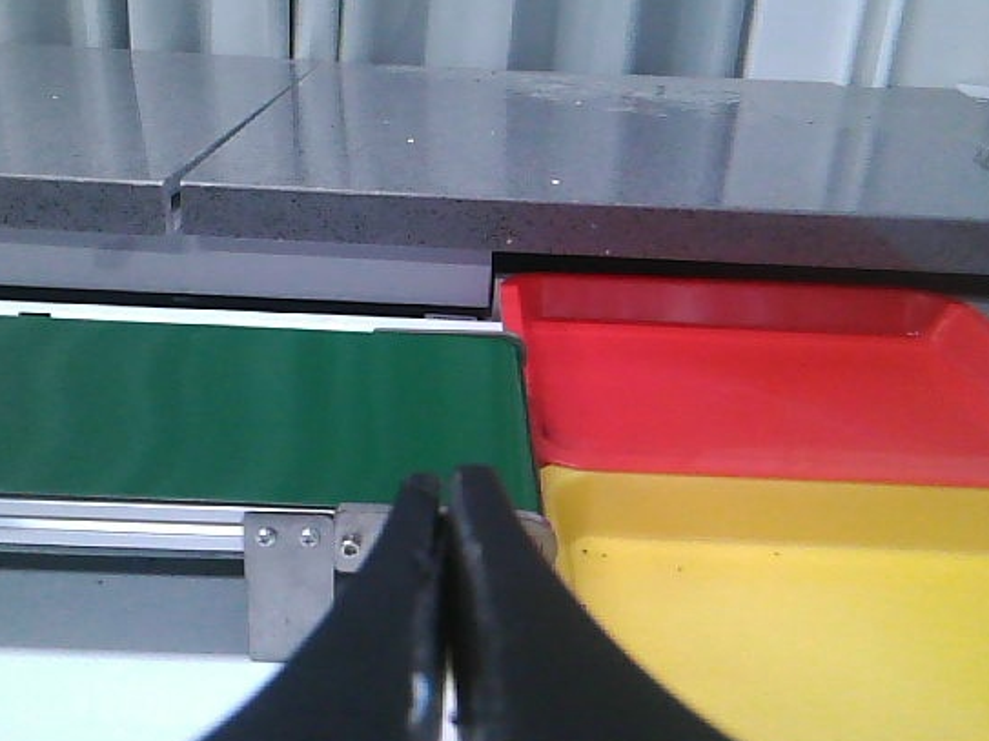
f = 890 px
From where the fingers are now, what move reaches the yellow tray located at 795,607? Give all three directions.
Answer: right by 14.5 cm / down by 18.8 cm / forward by 21.6 cm
